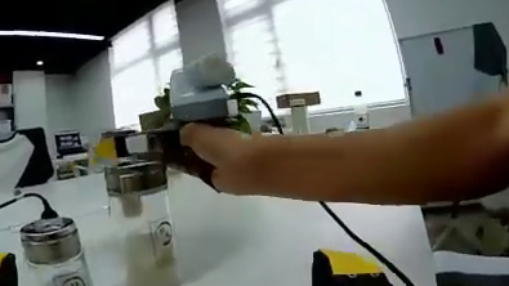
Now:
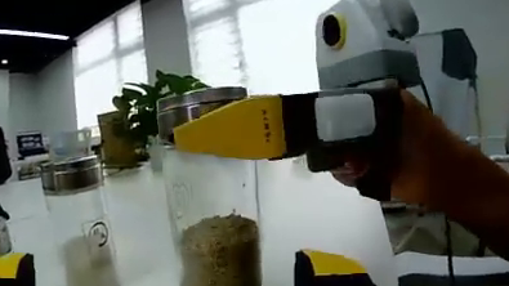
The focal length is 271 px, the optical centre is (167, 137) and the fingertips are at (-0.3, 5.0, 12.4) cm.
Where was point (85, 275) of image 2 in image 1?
[149, 272]
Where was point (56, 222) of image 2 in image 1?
[120, 222]
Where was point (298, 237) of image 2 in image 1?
[342, 238]
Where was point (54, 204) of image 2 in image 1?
[119, 205]
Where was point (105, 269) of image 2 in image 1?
[168, 267]
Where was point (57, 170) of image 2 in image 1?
[122, 173]
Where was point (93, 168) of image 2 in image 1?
[159, 171]
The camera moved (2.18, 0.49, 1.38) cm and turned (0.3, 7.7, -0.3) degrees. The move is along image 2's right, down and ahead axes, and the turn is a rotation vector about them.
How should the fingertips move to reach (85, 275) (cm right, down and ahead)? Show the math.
Match in image 1: (149, 272)
Lens distortion: too large to triangulate
Depth ≈ 20.0 cm
Right of the camera ≈ -6.9 cm
Down from the camera ≈ 11.6 cm
Offset = (right, down, depth) - fingertips = (-6.9, 11.6, 20.0) - (-0.3, 5.0, 12.4) = (-6.6, 6.6, 7.6) cm
If I closed now, would that point be between the fingertips? no
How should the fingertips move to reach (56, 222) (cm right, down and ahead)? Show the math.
Match in image 1: (120, 222)
Lens distortion: too large to triangulate
Depth ≈ 20.2 cm
Right of the camera ≈ -9.2 cm
Down from the camera ≈ 7.0 cm
Offset = (right, down, depth) - fingertips = (-9.2, 7.0, 20.2) - (-0.3, 5.0, 12.4) = (-8.9, 2.0, 7.8) cm
If I closed now, would that point be between the fingertips? no
